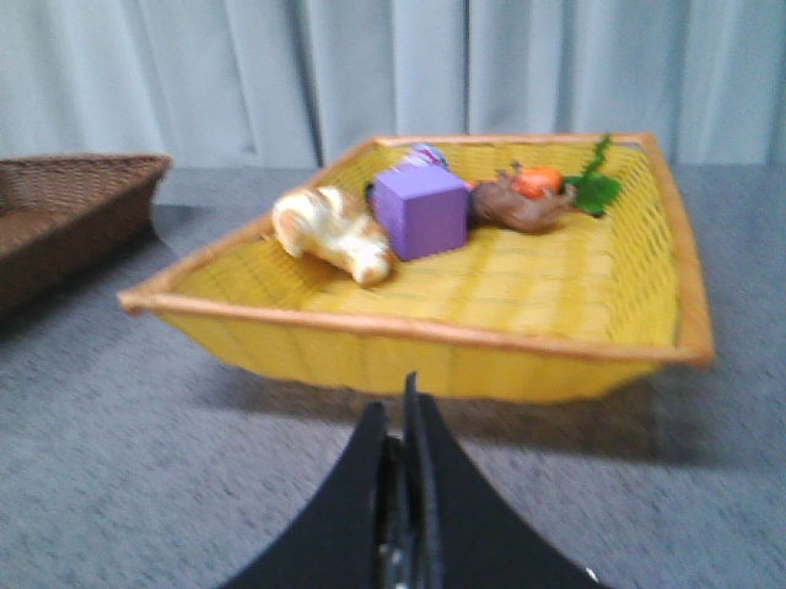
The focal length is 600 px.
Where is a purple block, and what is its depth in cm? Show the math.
Pixel: (421, 203)
Edge pixels: (413, 167), (434, 253)
Size in pixels = sqrt((434 - 413)**2 + (253 - 167)**2) = 89 px
Physical size ~ 7.7 cm
Distance from the camera = focal length * physical size / size in pixels = 600 * 7.7 / 89 = 51.9 cm
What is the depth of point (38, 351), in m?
0.44
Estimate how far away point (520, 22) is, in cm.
66.6
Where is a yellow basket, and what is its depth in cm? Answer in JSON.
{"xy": [566, 313], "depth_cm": 40.6}
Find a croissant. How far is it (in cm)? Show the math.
Pixel: (323, 221)
Edge pixels: (274, 204), (394, 255)
Size in pixels = sqrt((394 - 274)**2 + (255 - 204)**2) = 130 px
Physical size ~ 10.0 cm
Distance from the camera = focal length * physical size / size in pixels = 600 * 10.0 / 130 = 46.2 cm
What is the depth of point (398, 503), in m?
0.10
